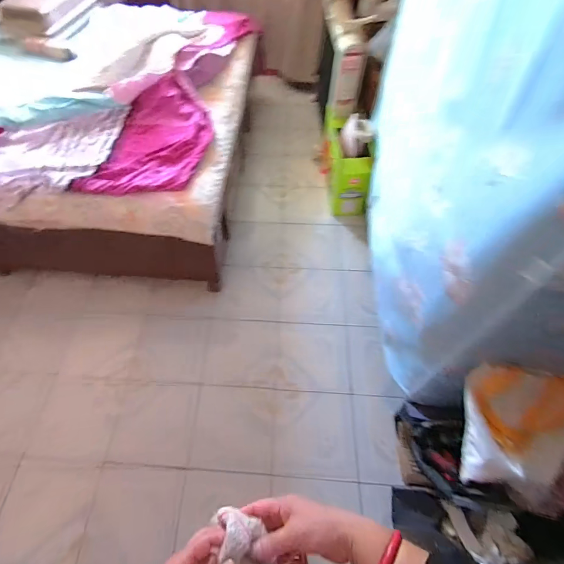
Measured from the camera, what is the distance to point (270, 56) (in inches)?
87.96

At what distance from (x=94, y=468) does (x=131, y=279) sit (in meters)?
0.765

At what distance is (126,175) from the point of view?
118.3 cm

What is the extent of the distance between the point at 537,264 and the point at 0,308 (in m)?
1.808

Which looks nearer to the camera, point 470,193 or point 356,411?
point 470,193

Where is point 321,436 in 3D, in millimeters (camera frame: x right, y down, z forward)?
(133, 544, 1245)

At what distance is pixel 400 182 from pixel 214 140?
69.2cm

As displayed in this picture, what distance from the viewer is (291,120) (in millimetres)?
2025

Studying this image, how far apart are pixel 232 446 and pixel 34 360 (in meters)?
0.875

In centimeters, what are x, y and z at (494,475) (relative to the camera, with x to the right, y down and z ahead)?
(46.9, 43.2, 82.4)

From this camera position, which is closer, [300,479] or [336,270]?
[300,479]

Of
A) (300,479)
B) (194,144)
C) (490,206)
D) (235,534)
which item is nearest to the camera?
(235,534)

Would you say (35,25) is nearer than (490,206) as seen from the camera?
No

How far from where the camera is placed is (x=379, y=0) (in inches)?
70.69

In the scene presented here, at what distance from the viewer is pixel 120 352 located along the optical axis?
1.418 meters

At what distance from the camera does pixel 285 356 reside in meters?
1.429

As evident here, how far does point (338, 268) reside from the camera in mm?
1735

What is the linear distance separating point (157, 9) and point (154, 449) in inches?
84.73

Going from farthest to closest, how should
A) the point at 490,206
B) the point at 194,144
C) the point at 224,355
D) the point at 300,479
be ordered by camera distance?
the point at 224,355 → the point at 194,144 → the point at 300,479 → the point at 490,206

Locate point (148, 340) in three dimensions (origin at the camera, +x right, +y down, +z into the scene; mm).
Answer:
(-570, 249, 1444)

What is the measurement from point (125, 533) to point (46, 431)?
470 millimetres

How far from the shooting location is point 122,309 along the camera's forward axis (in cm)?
148.8

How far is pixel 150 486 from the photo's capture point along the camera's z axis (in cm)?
112.8
